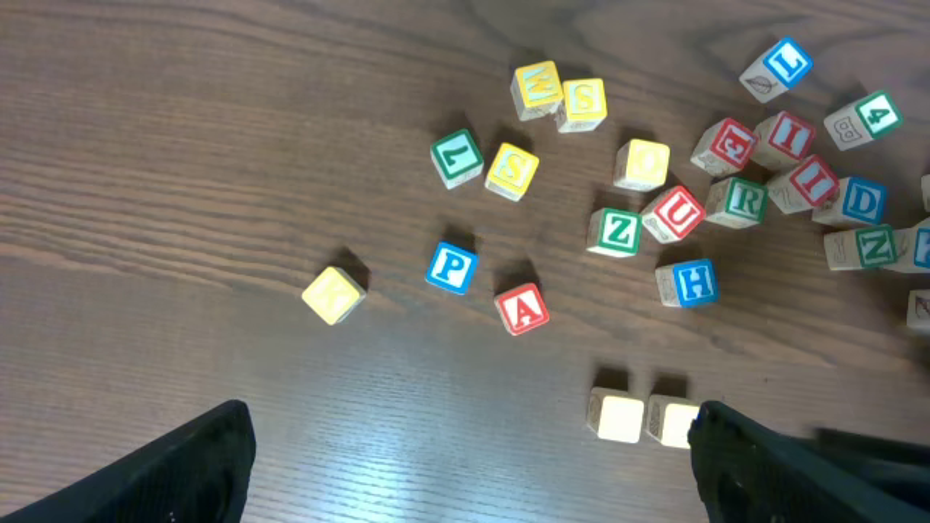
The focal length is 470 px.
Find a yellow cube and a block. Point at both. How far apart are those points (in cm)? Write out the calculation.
Yellow cube: pixel (515, 164), depth: about 34.2 cm
Block: pixel (776, 71), depth: about 35.3 cm
Gap in the image plane: about 21.2 cm
Depth gap = 35.3 - 34.2 = 1.1 cm
Straight-line distance = sqrt(gap in the image plane^2 + depth gap^2) = sqrt(21.2^2 + 1.1^2) = 21.2 cm
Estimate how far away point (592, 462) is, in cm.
36.2
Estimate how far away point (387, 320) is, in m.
0.362
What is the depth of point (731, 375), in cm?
37.0
